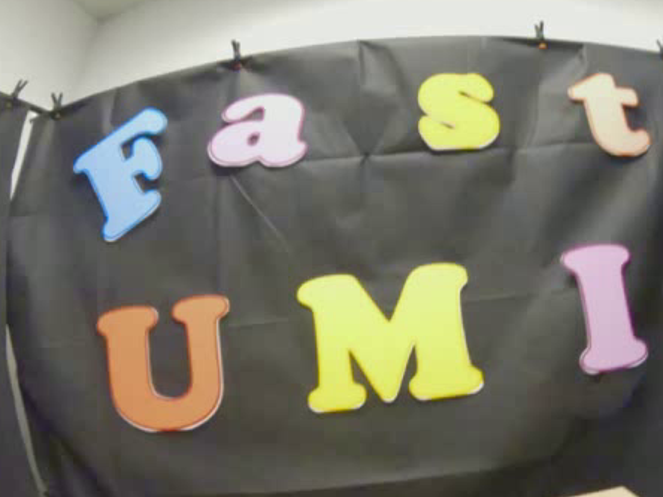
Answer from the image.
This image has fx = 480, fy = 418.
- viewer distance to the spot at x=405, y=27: 1187 millimetres
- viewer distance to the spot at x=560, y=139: 993 millimetres
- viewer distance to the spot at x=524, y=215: 953 millimetres
